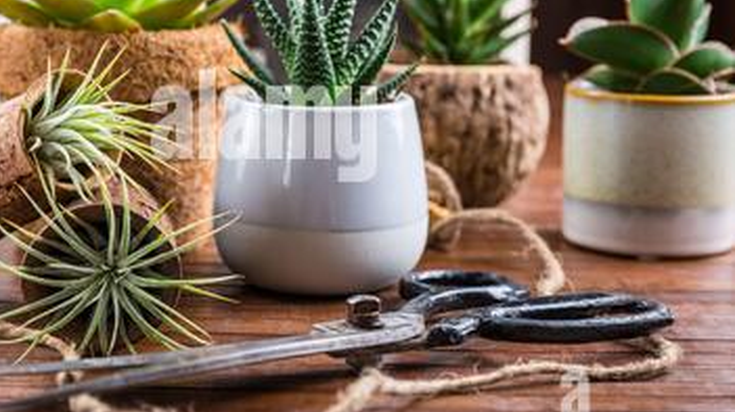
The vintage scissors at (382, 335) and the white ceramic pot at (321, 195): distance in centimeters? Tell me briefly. 7.1 cm or so.
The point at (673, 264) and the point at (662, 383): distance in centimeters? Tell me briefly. 12.7 cm or so.
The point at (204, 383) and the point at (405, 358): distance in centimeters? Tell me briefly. 6.2 cm or so.
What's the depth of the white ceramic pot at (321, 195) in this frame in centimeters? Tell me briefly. The depth is 57.2 cm.
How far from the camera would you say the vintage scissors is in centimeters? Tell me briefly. 51.5 cm from the camera.
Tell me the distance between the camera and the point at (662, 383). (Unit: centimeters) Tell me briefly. Maybe 51.8 cm.
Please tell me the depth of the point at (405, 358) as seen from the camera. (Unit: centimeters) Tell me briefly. It's 53.2 cm away.
